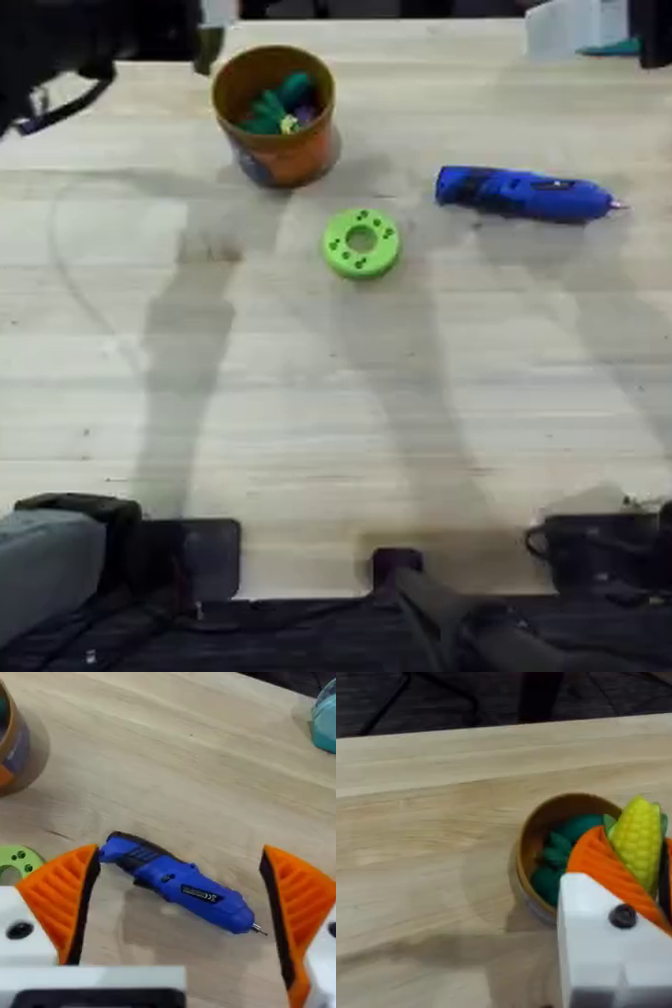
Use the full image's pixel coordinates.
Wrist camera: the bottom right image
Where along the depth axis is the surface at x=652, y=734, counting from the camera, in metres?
Somewhere near 0.574 m.
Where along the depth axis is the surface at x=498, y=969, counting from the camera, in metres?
Somewhere near 0.374 m.
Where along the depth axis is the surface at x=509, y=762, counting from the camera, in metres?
Somewhere near 0.514 m.
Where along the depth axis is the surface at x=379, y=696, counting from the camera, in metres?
Somewhere near 1.366 m.
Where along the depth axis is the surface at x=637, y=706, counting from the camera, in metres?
Somewhere near 1.553 m.
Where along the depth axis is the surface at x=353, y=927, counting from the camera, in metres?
Somewhere near 0.384 m.
